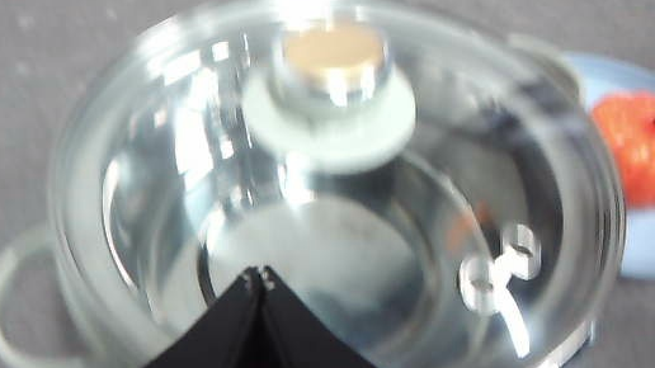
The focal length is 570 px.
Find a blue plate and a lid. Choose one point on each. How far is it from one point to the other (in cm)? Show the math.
Blue plate: pixel (606, 76), depth: about 45.4 cm
Lid: pixel (357, 144), depth: about 21.8 cm
Offset across the image: about 24.3 cm
Depth offset = 45.4 - 21.8 = 23.6 cm
Total distance = sqrt(offset across the image^2 + depth offset^2) = sqrt(24.3^2 + 23.6^2) = 33.9 cm
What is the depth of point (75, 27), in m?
0.550
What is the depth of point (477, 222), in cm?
31.2
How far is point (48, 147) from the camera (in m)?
0.450
